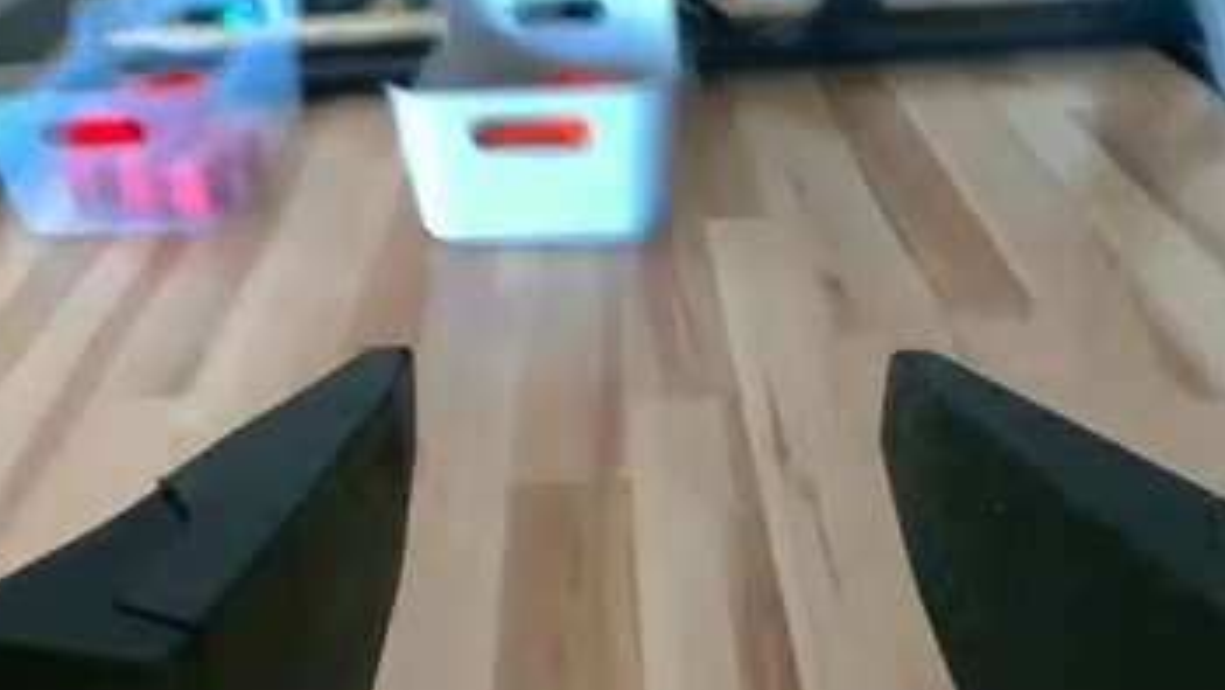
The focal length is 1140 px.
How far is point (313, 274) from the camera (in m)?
0.545
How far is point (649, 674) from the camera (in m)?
0.317
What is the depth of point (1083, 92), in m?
0.676
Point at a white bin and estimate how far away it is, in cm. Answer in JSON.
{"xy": [533, 148], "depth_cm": 53.6}
